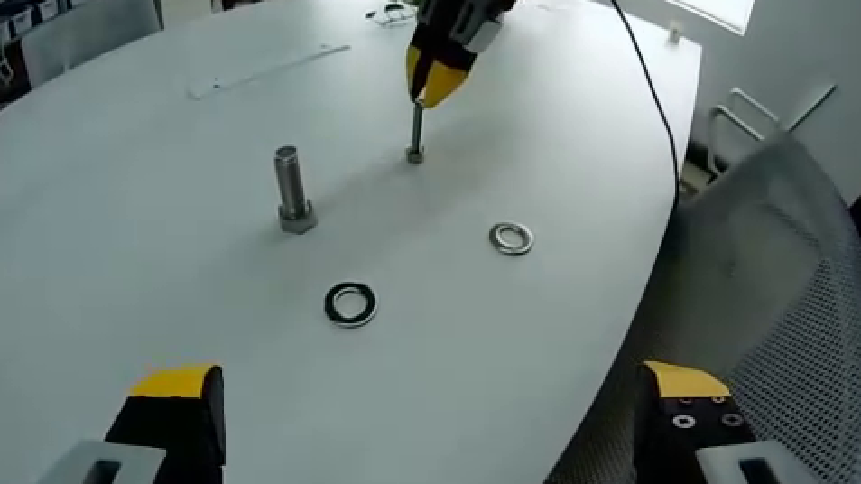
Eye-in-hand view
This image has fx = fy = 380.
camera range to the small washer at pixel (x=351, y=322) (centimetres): 22.8
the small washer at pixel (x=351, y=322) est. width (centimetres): 3.3
